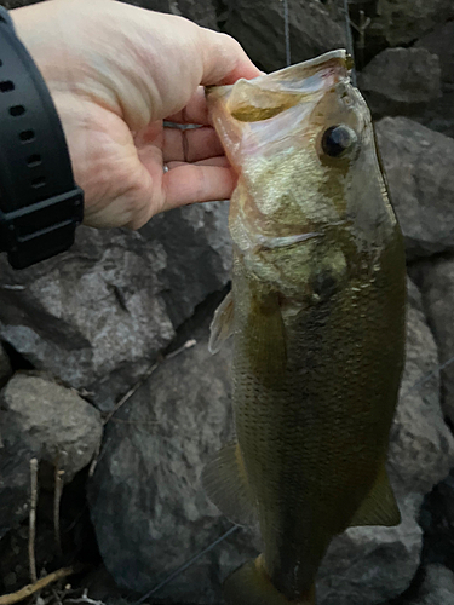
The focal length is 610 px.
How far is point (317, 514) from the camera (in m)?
0.314
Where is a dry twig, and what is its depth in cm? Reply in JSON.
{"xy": [133, 391], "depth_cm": 49.1}
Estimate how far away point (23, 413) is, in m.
0.430
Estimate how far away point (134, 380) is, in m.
0.491
